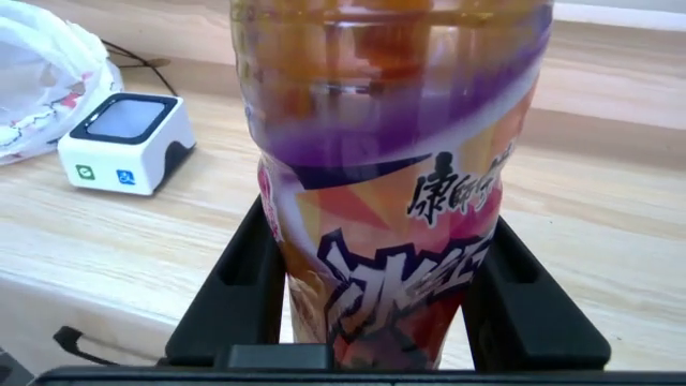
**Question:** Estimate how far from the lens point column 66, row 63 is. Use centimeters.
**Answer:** approximately 52.0 centimeters

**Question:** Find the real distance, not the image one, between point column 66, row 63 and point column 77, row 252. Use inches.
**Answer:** approximately 14.5 inches

